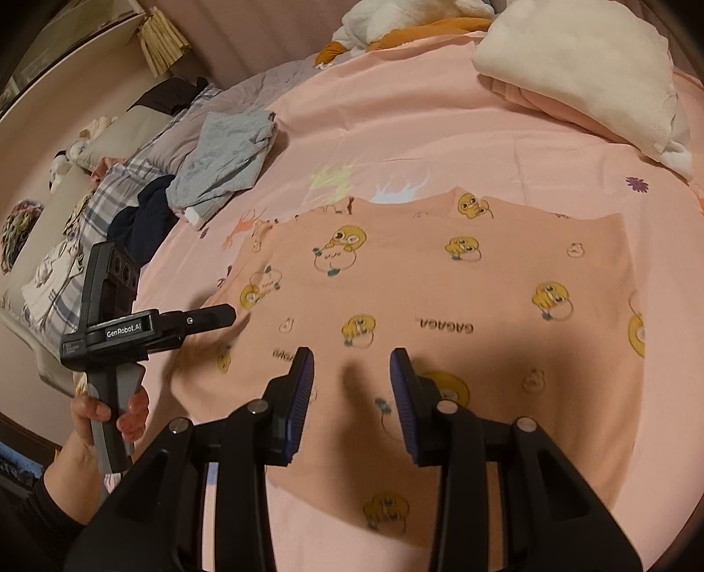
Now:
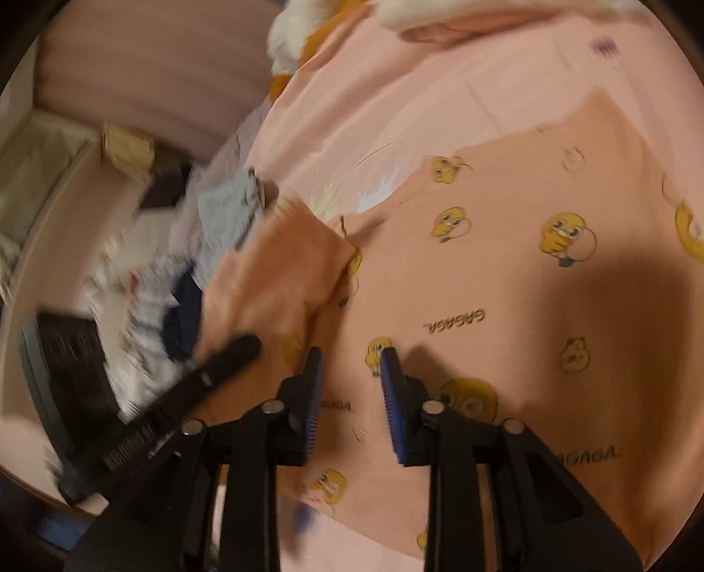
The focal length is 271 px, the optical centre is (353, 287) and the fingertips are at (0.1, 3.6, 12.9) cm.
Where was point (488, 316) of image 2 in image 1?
[475, 331]
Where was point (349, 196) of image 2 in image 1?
[367, 183]
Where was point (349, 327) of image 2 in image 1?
[334, 295]
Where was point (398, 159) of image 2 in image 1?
[428, 175]
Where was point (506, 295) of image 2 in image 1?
[495, 321]
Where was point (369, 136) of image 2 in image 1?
[406, 141]
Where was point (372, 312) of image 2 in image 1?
[362, 290]
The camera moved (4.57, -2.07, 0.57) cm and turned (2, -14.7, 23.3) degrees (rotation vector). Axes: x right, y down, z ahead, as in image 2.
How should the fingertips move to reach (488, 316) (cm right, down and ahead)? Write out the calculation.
In image 1: (475, 331)
Lens distortion: small
Without the rotation = (475, 331) rotated by (-2, 14.7, -23.3) degrees = (582, 272)
Disparity in x = 582 - 488 = 94 px
Pixels from centre = 582 - 353 = 229 px
Depth = (focal length * move right - pixels from centre * move ahead) / disparity = (271 * 4.57 - 229 * 0.57) / 94 = (1238.47 - 130.53) / 94 = 1107.94 / 94 = 11.8 cm
Right of the camera ≈ 6.5 cm
Down from the camera ≈ 1.4 cm
Offset = (right, down, depth) - fingertips = (6.5, 1.4, 11.8) - (0.1, 3.6, 12.9) = (6.4, -2.2, -1.1) cm
Between the fingers? no
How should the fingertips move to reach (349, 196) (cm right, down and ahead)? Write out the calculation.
In image 1: (367, 183)
Lens distortion: small
Without the rotation = (367, 183) rotated by (-2, 14.7, -23.3) degrees = (394, 180)
Disparity in x = 394 - 349 = 45 px
Pixels from centre = 394 - 353 = 41 px
Depth = (focal length * move right - pixels from centre * move ahead) / disparity = (271 * 4.57 - 41 * 0.57) / 45 = (1238.47 - 23.37) / 45 = 1215.1 / 45 = 27.0 cm
Right of the camera ≈ -0.5 cm
Down from the camera ≈ -9.5 cm
Offset = (right, down, depth) - fingertips = (-0.5, -9.5, 27.0) - (0.1, 3.6, 12.9) = (-0.6, -13.1, 14.1) cm
Between the fingers? no
